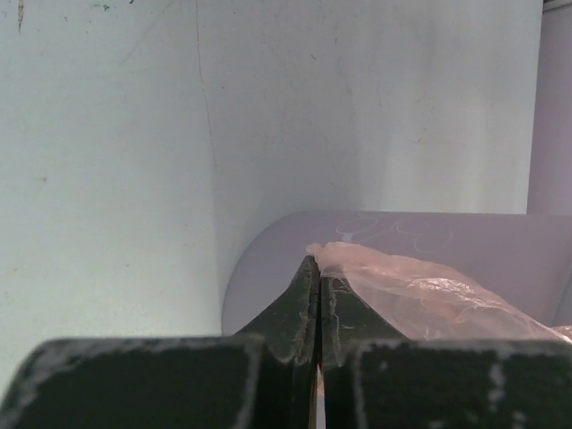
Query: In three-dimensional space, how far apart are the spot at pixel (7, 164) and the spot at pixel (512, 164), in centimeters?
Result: 71.0 centimeters.
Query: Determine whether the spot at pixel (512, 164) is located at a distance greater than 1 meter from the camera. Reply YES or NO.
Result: NO.
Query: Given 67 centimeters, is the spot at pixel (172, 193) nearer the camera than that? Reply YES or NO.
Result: YES.
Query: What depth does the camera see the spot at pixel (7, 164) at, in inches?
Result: 10.2 inches.
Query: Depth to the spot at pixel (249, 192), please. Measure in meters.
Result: 0.363 meters.
